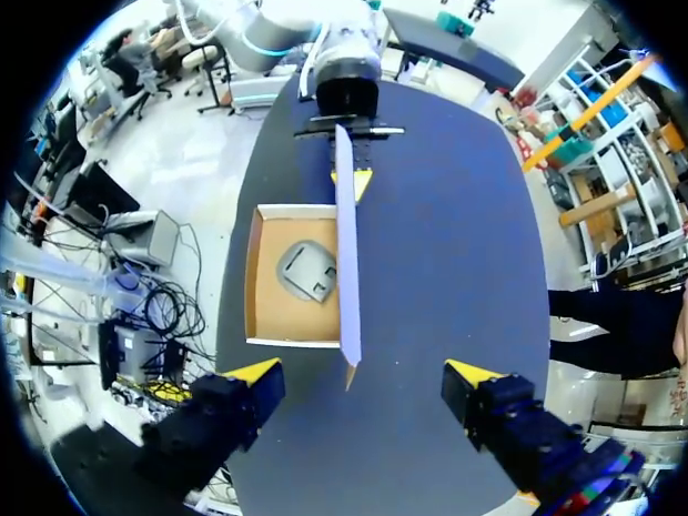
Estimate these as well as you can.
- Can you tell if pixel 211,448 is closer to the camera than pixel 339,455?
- yes
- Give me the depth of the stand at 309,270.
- About 0.335 metres from the camera.
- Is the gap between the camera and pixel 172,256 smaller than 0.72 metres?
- no
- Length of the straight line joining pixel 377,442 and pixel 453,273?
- Somewhere around 0.321 metres.
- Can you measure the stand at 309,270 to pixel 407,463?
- approx 0.375 metres
